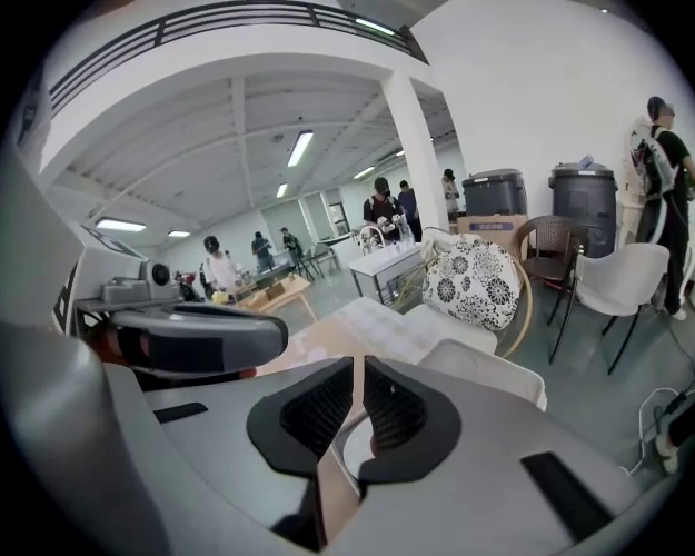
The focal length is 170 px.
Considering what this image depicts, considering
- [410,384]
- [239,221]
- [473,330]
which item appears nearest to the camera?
[410,384]

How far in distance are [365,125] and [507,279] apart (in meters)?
3.381

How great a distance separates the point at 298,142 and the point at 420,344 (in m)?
2.844

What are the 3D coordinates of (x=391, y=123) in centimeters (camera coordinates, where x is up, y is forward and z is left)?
(301.2, 251.5, -83.3)

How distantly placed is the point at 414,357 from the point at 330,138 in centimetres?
364.4

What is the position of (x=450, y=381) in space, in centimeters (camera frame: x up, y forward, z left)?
(-5.1, 6.6, -5.0)

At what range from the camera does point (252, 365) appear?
0.259ft

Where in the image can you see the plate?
(351, 449)

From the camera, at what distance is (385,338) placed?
419 mm

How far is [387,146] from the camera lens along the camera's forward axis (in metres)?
3.632

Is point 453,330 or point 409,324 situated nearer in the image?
point 409,324

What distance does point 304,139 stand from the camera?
1968mm

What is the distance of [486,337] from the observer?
0.460 m

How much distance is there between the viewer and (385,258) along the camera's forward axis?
147.5 cm

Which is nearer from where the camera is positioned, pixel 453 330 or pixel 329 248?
pixel 453 330

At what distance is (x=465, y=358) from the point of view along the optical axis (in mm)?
261

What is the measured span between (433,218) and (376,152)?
3.732 m

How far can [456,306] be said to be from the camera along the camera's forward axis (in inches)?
22.31
